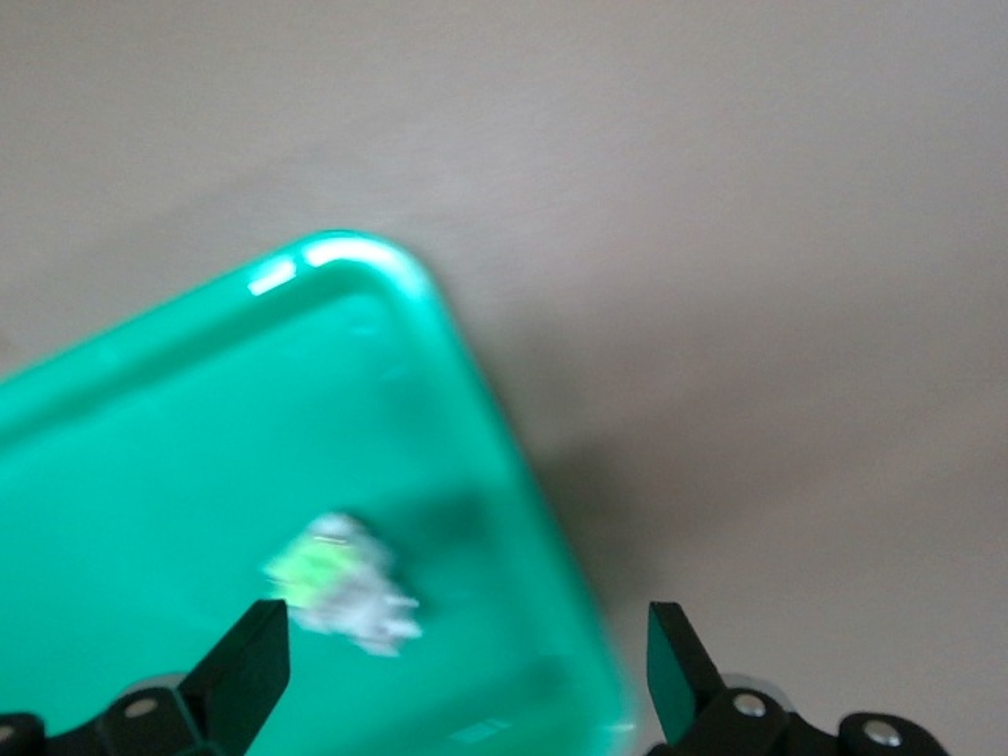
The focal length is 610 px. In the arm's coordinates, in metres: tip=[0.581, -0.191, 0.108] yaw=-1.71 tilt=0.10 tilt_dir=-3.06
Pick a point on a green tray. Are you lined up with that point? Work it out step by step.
Green tray: at (306, 386)
Where the gripper would land: (479, 494)
Error right in the picture ≈ -0.074 m
Error up in the picture ≈ 0.043 m
Picture right, in the arm's axes = (cos(yaw), sin(yaw)) = (cos(-1.71), sin(-1.71)) = (-0.139, -0.990)
Picture up, in the arm's axes = (-sin(yaw), cos(yaw)) = (0.990, -0.139)
Move = error right × picture right + error up × picture up = -0.074 × (-0.139, -0.990) + 0.043 × (0.990, -0.139) = (0.053, 0.067) m
New position = tip + move = (0.581, -0.191) + (0.053, 0.067) = (0.634, -0.124) m
Length of the move = √(0.053² + 0.067²) = 0.085 m
Lined up (within 0.02 m)? 0.085 ≥ 0.02, so no
